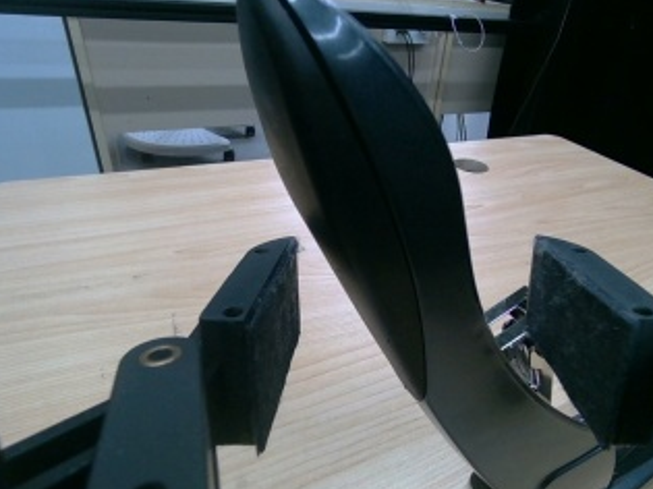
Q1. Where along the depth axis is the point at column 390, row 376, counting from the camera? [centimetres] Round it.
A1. 29 centimetres

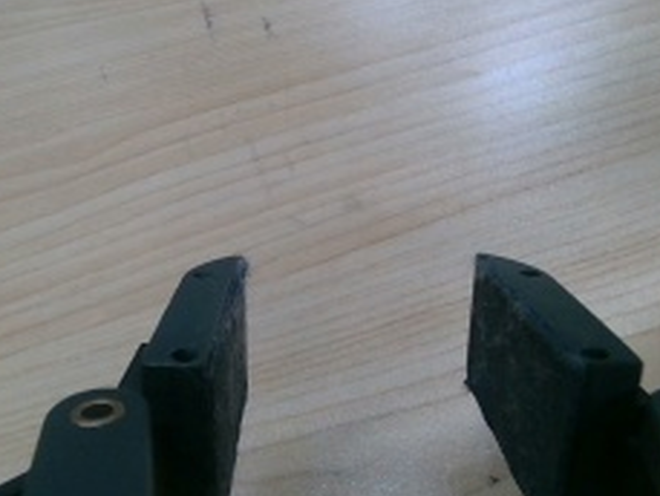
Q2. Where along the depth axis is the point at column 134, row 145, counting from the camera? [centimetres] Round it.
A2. 20 centimetres

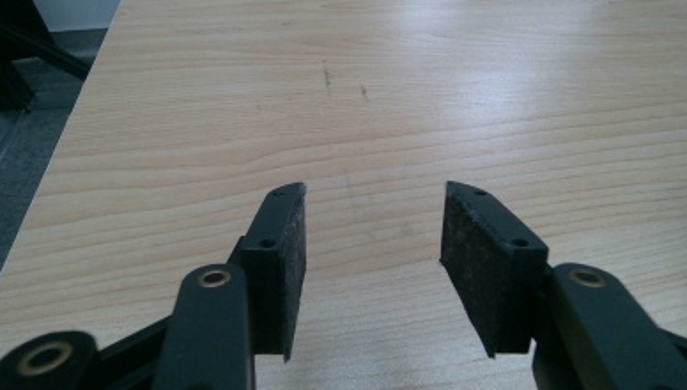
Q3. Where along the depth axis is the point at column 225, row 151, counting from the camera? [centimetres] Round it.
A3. 20 centimetres

